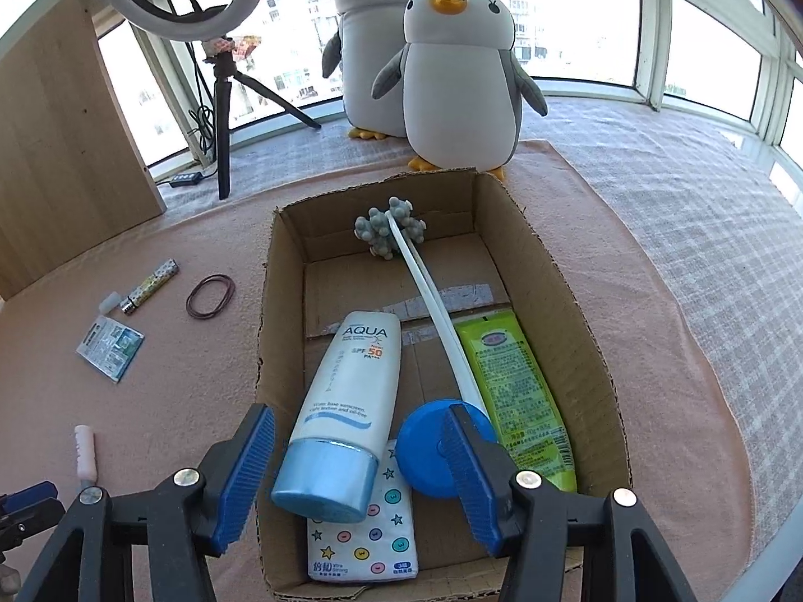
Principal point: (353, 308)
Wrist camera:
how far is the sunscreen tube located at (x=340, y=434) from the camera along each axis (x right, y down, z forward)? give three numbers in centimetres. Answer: (-0.7, 5.0, 14.8)
